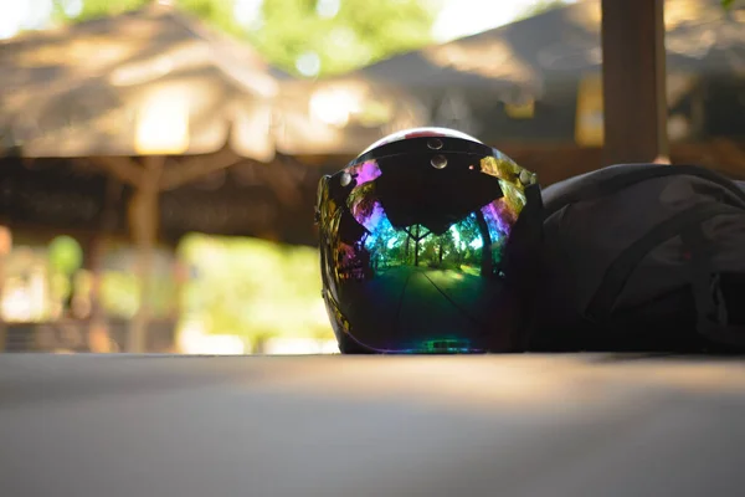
<question>Can you estimate how far the motorcycle helmet at (x=430, y=247) is from point (x=692, y=273)?
1) 0.18 m 2) 0.44 m 3) 0.28 m 4) 0.70 m</question>
<answer>3</answer>
<question>Can you estimate how far point (x=643, y=57) is from point (x=450, y=298)?
1) 0.30 m 2) 0.58 m</question>
<answer>2</answer>
<question>Which is farther away in this picture, point (x=400, y=160) or point (x=643, y=57)?
1) point (x=643, y=57) 2) point (x=400, y=160)</question>
<answer>1</answer>
<question>How far from the camera would you say the motorcycle helmet is?
1) 1.37 m 2) 2.87 m</question>
<answer>1</answer>
<question>camera to point (x=692, y=273) distance pls
1) 1.36 m 2) 0.64 m</question>
<answer>1</answer>
